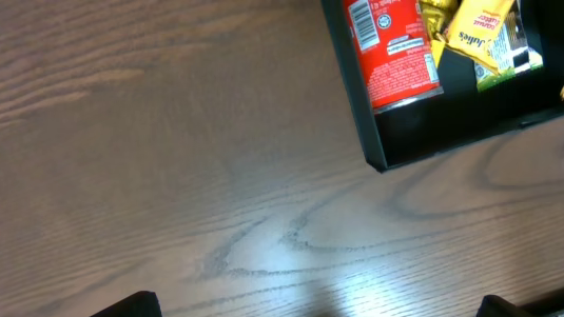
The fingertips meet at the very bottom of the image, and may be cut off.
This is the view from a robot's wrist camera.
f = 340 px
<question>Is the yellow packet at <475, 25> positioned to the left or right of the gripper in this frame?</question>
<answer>Right.</answer>
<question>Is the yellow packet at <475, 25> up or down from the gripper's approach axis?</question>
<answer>Up.</answer>
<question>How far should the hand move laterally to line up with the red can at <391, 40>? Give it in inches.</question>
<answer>Right 2.4 in.</answer>
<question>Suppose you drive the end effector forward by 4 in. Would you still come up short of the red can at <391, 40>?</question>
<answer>Yes.</answer>
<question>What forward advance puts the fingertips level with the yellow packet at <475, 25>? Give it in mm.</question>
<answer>245 mm.</answer>
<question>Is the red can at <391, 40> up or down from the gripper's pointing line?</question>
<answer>Up.</answer>
